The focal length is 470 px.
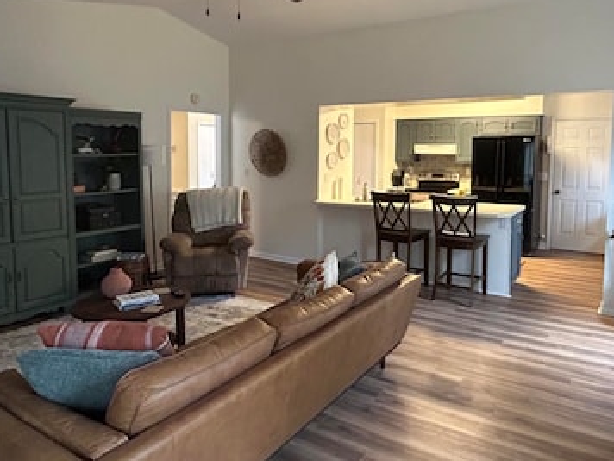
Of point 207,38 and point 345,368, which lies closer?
point 345,368

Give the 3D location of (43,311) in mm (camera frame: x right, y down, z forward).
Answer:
(-2291, 686, 4625)

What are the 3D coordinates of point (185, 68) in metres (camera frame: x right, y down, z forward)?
(-1.49, -2.07, 5.99)

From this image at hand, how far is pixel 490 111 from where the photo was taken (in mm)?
6843

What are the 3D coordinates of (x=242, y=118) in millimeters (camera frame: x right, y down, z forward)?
(-845, -1566, 6502)

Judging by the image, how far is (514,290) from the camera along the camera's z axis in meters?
4.87

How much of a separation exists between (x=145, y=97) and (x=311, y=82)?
76.6 inches

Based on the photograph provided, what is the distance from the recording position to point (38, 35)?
4.71m

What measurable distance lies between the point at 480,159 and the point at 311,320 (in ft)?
17.5

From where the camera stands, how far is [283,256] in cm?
649

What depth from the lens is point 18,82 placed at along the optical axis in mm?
4649

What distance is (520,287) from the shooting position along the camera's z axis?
4.99 metres

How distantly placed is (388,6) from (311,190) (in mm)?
2457

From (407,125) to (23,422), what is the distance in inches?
270

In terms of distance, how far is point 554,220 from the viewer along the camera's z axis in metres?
6.92

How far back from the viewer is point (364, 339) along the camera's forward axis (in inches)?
102

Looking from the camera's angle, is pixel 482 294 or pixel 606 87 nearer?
pixel 606 87

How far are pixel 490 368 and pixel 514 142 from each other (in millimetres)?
4154

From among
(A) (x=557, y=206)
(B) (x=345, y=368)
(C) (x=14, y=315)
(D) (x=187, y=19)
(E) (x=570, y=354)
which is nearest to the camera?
(B) (x=345, y=368)

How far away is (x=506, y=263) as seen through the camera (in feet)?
15.2

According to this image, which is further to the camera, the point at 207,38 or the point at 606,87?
the point at 207,38

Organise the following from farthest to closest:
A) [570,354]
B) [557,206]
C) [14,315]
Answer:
1. [557,206]
2. [14,315]
3. [570,354]

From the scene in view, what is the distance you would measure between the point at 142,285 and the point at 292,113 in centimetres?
275
